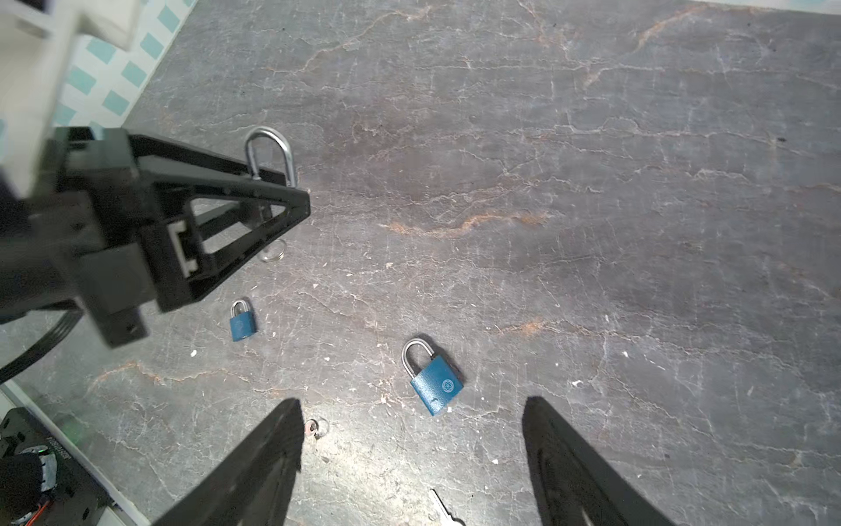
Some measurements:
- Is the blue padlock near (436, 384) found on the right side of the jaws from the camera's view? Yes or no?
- yes
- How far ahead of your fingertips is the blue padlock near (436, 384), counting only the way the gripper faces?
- Around 4.9 in to go.
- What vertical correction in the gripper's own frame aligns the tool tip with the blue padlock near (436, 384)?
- You'd move 5.2 in down.
